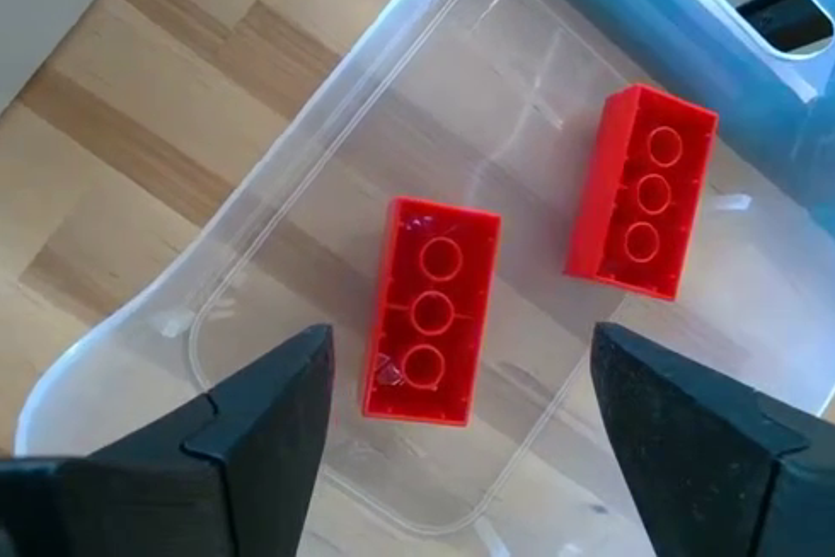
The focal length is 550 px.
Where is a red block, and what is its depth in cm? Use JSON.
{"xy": [656, 130], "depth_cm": 17.8}
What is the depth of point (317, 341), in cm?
9.5
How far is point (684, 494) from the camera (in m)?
0.07
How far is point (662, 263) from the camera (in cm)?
18.3
